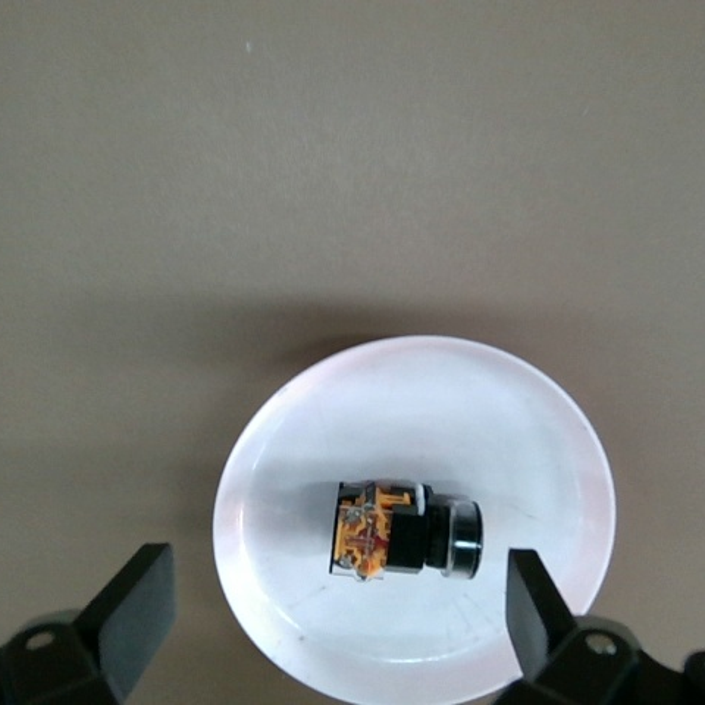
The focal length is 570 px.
Is a pink plate visible? (Y/N)
Answer: Y
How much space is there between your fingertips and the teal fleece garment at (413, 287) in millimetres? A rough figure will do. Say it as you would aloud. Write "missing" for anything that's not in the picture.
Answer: missing
